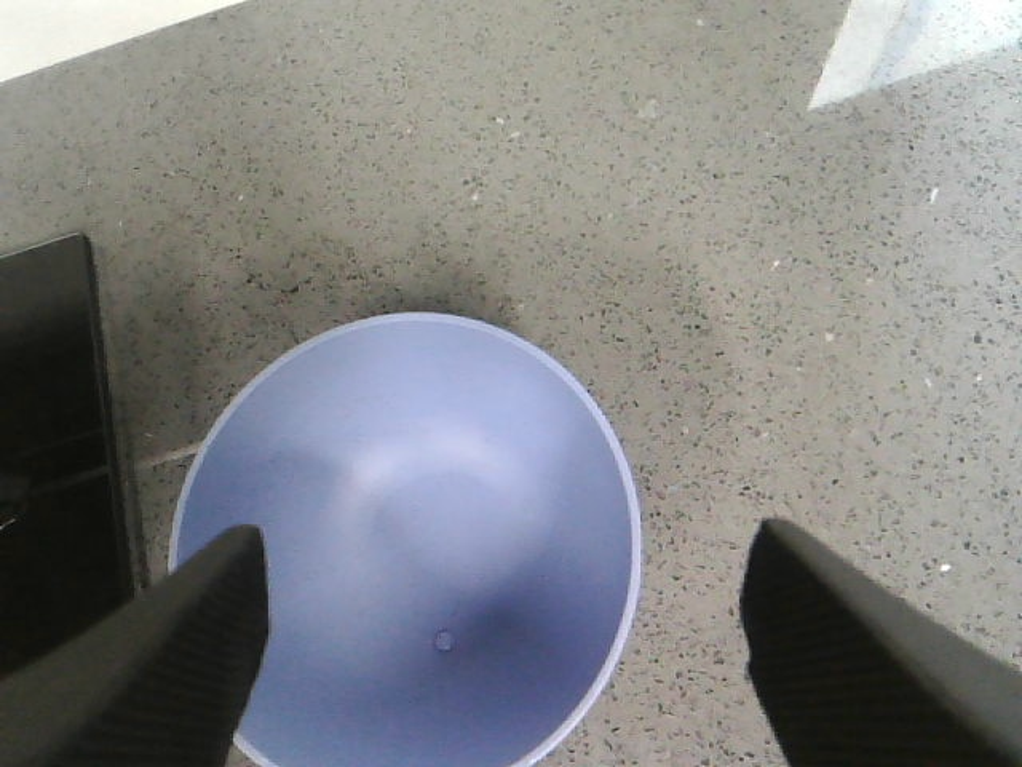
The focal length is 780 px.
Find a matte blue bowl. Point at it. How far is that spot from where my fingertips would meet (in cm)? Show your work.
Where the fingertips would meet: pixel (521, 579), depth ≈ 11.7 cm
Matte blue bowl: pixel (435, 483), depth ≈ 31.8 cm
Forward = object depth - fingertip depth = 31.8 - 11.7 = 20.1 cm
Right of the fingertips ≈ -3.4 cm
Down from the fingertips ≈ 1.6 cm
Distance = sqrt(forward^2 + right^2 + down^2) = sqrt(20.1^2 + (-3.4)^2 + 1.6^2) = 20.4 cm
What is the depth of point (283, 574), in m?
0.298
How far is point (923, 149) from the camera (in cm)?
34.9
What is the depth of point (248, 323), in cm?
36.0
